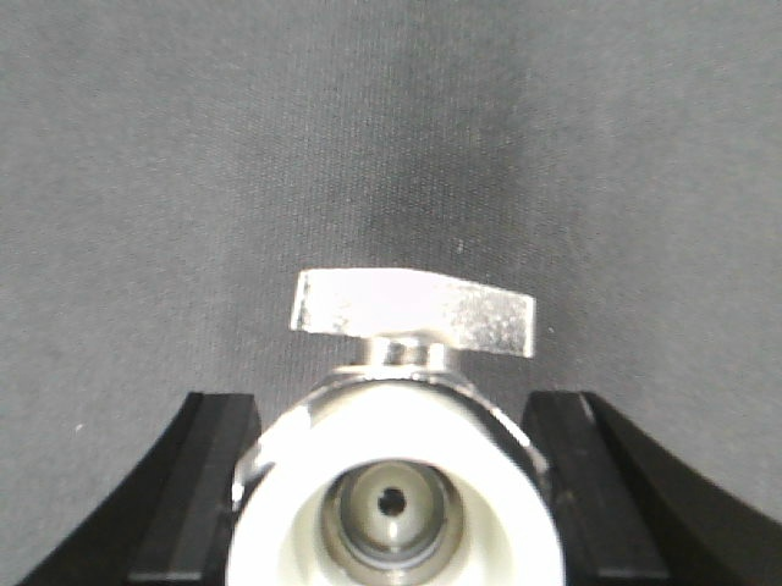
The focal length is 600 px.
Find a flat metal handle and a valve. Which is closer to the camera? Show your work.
Flat metal handle: at (412, 315), depth ≈ 11.5 cm
Valve: at (405, 421), depth ≈ 9.2 cm
Depths: 9.2 < 11.5
Closer: valve
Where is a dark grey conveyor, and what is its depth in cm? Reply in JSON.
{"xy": [183, 183], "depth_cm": 23.1}
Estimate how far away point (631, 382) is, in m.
0.227
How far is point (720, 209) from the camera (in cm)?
22.8
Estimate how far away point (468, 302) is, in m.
0.120
